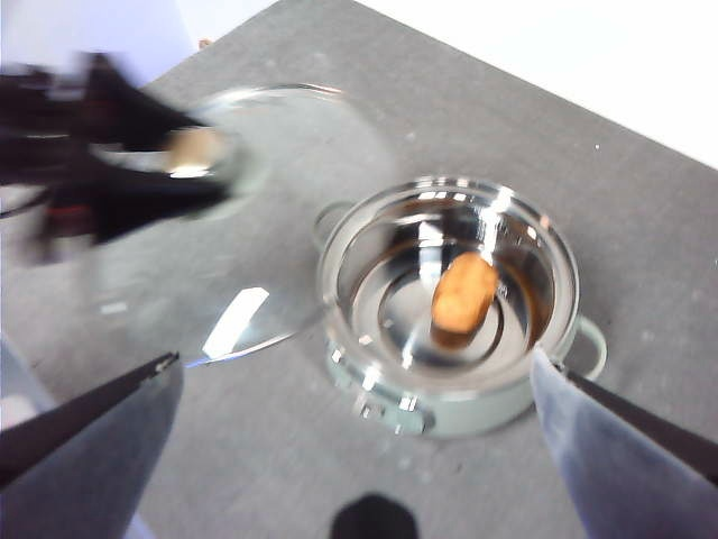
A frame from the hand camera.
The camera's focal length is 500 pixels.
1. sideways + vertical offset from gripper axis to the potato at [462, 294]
right 9.3 cm, then down 13.0 cm
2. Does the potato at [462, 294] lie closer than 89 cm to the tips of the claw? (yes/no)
yes
